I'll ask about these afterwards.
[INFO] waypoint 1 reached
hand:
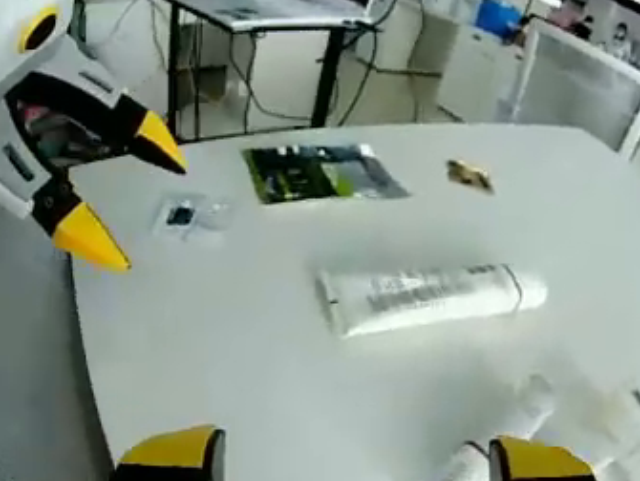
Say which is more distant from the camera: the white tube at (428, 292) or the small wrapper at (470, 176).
The small wrapper.
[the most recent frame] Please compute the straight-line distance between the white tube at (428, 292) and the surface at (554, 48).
Approximately 104.2 centimetres.
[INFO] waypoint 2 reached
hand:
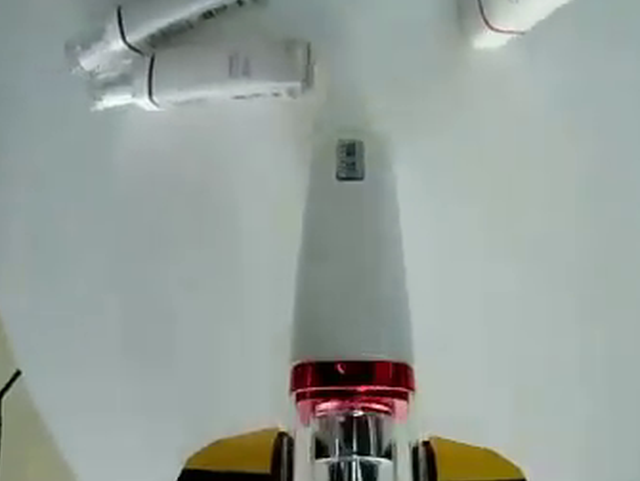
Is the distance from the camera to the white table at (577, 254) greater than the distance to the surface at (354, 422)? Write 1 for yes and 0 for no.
1
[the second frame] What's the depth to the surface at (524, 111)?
Approximately 20.4 centimetres.
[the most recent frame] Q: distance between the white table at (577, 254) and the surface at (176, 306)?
Approximately 24.7 centimetres.
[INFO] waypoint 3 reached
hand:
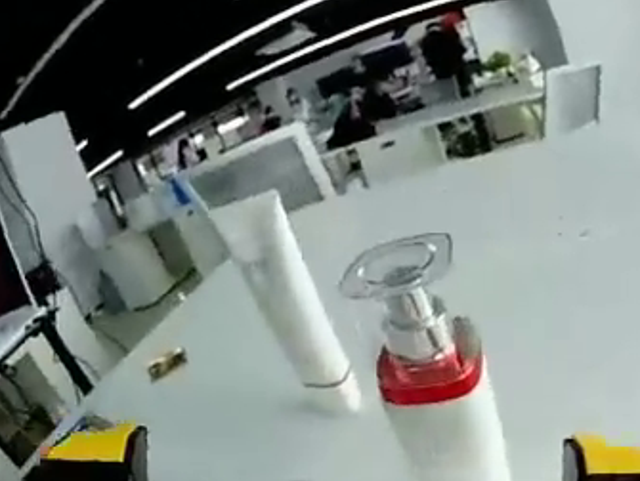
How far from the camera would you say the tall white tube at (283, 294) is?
Approximately 27.5 centimetres.
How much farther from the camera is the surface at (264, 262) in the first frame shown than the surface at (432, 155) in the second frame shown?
10.4 centimetres.
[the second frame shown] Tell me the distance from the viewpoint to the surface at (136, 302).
Approximately 22.7 centimetres.
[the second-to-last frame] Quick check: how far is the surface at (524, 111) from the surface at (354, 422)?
Approximately 19.4 centimetres.
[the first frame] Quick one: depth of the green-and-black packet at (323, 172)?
Approximately 42.7 centimetres.
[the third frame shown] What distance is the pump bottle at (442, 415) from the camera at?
Approximately 12.2 centimetres.
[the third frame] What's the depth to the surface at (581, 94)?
Approximately 132.9 centimetres.
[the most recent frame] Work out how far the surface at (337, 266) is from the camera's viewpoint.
Approximately 62.4 centimetres.
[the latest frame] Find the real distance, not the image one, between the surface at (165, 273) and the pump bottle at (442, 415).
Approximately 389.5 centimetres.
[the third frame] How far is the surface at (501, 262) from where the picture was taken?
Approximately 43.1 centimetres.
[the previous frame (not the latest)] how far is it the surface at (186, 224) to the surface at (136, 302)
Approximately 6.0 centimetres.
